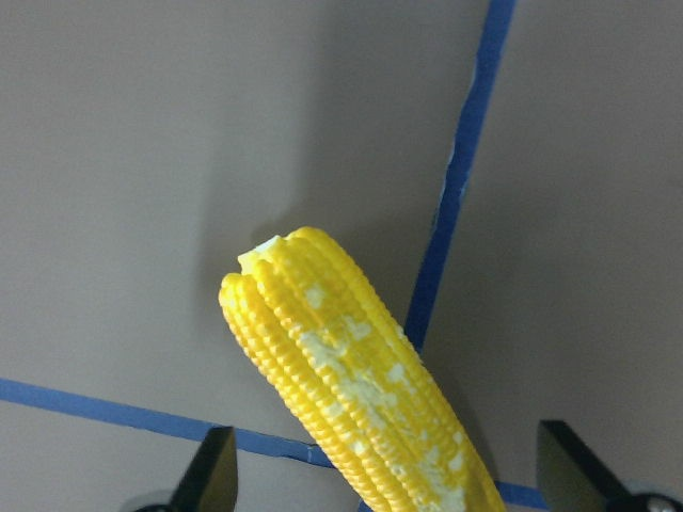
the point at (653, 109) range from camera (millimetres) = 203
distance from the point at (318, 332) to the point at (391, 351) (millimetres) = 27
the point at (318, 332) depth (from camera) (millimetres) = 169
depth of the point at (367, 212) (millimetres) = 207
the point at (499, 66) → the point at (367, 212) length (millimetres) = 79
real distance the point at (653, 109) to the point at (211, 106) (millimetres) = 181
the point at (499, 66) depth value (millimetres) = 198
